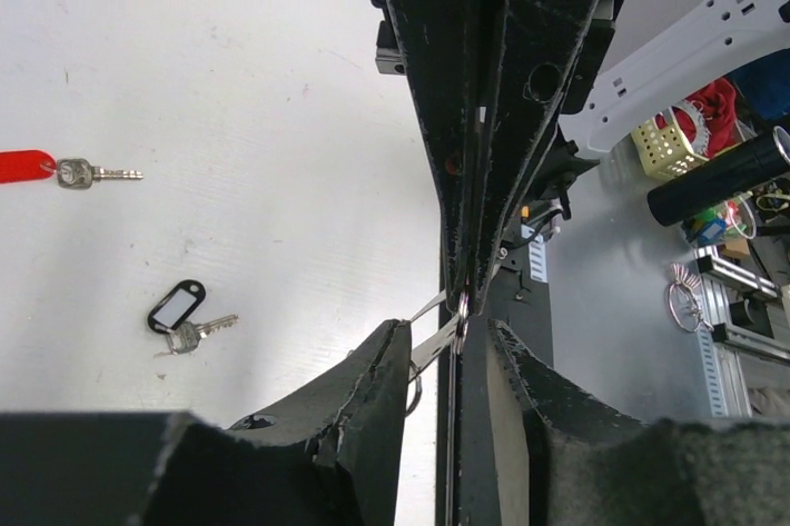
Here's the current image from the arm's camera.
[INFO] the red key at (1, 167) left-right offset: 31 cm to the left
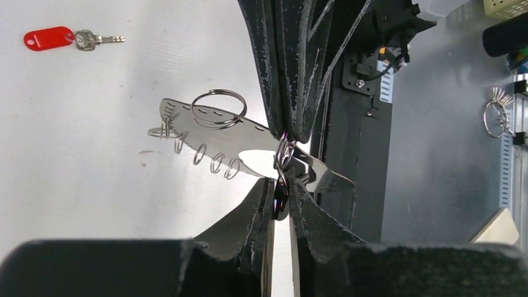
[INFO] the red-tagged key at (43, 39) left-right offset: 28 cm to the left
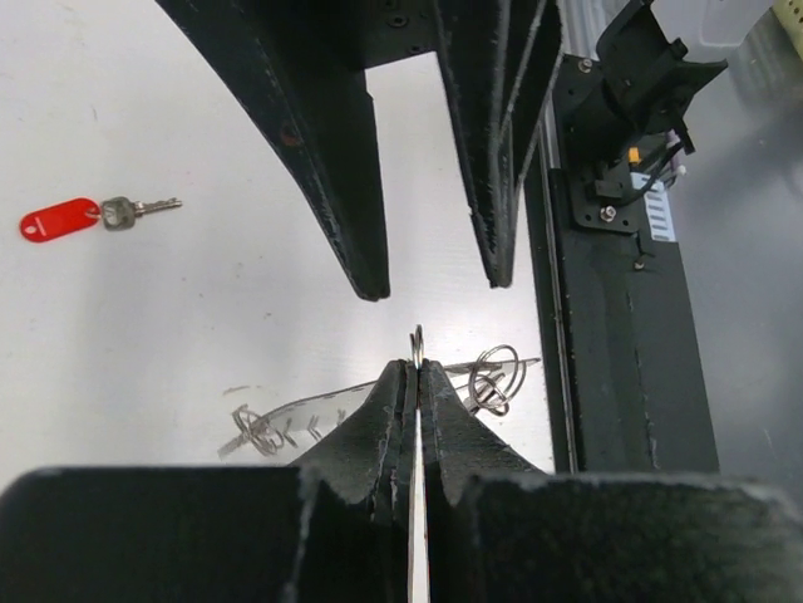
[INFO] the red-headed key at (64, 219) left-right offset: 24 cm to the left
